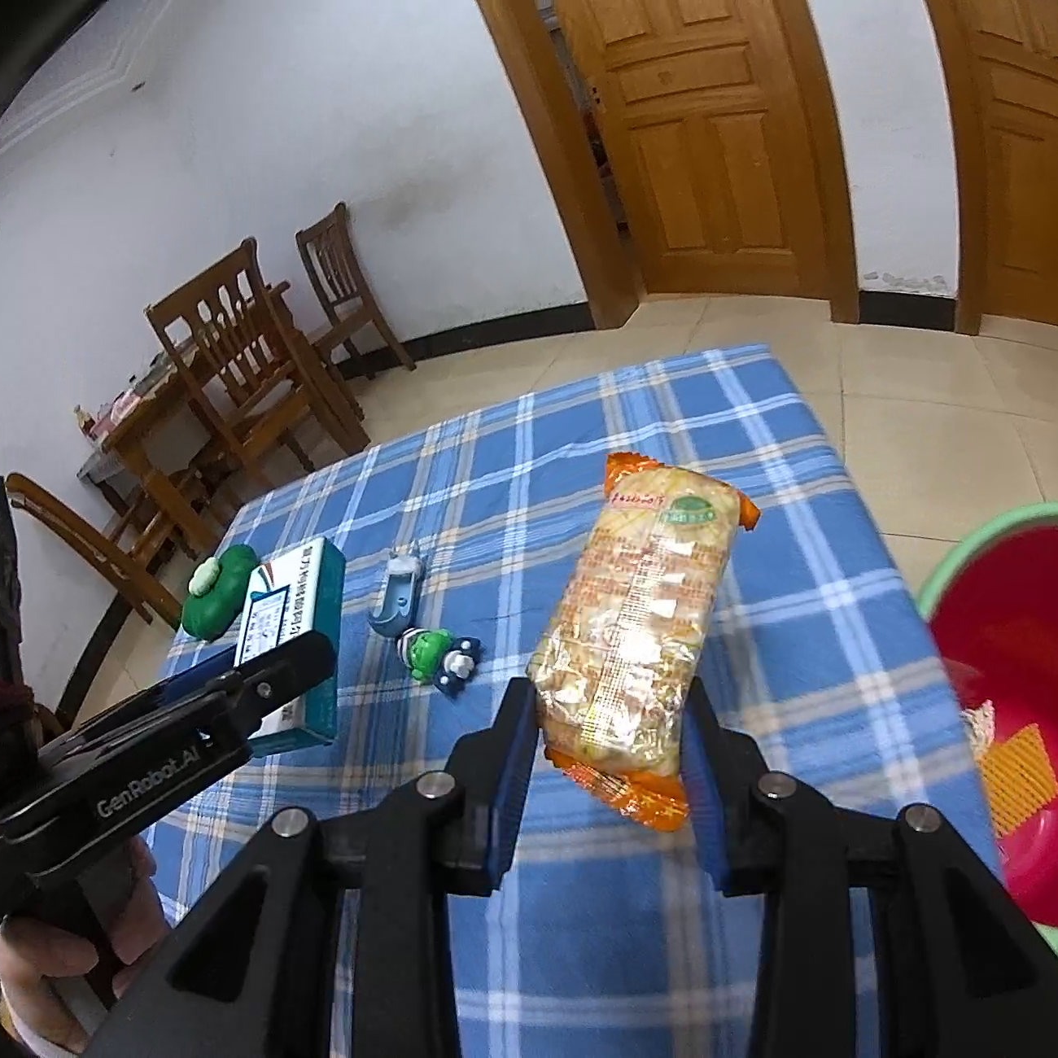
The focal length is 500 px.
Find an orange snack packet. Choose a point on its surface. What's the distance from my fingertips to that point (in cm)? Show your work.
Where the fingertips would meet: pixel (606, 702), depth ≈ 12.9 cm
Orange snack packet: pixel (641, 627), depth ≈ 12.1 cm
Ahead = object depth - fingertip depth = 12.1 - 12.9 = -0.8 cm
Right of the fingertips ≈ 0.8 cm
Down from the fingertips ≈ -2.1 cm
Straight-line distance = √(ahead² + right² + down²) = √((-0.8)² + 0.8² + (-2.1)²) = 2.4 cm
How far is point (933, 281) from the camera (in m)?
1.168
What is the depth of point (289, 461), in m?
1.908
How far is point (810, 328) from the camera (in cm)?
144.6
